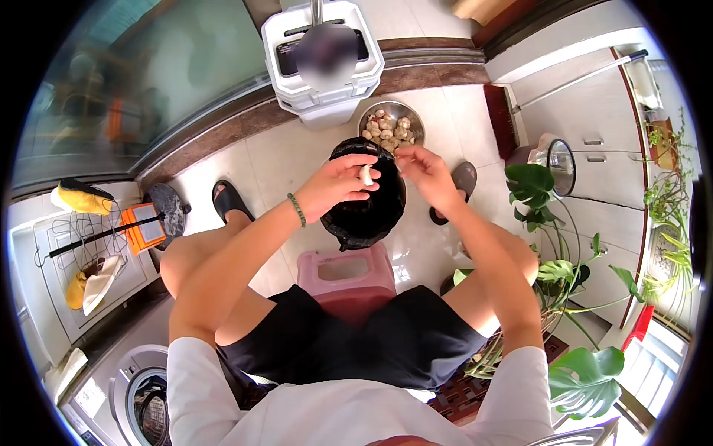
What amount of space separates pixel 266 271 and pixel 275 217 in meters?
0.588

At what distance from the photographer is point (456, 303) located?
415 mm

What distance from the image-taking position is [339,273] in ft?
2.164

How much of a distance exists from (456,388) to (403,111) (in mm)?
1058

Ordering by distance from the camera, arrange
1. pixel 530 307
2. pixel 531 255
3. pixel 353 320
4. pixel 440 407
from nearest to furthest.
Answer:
pixel 530 307 → pixel 531 255 → pixel 353 320 → pixel 440 407

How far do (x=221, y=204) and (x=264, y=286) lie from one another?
35.2cm

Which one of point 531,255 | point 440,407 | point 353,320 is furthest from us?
point 440,407

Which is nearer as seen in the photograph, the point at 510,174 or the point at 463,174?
the point at 510,174

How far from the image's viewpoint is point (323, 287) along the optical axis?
60.0 cm

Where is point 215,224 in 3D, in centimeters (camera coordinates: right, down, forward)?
(-52.9, -2.8, 72.3)

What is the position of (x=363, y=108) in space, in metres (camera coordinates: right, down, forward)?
(0.018, -0.458, 0.762)

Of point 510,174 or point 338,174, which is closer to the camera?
point 338,174

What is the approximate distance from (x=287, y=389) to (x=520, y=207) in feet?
3.744

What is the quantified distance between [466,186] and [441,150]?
17.5 cm

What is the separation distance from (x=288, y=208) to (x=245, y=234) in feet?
0.233

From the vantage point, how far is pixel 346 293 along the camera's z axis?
574 millimetres

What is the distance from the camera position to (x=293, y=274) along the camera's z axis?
832 millimetres

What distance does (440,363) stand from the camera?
1.309 feet

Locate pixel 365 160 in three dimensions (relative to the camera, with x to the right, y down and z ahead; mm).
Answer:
(11, -118, 366)

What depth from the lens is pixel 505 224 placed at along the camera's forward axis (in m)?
0.925

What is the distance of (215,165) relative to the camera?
2.372ft

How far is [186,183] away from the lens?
2.371 feet

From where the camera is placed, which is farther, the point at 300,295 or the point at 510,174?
the point at 510,174
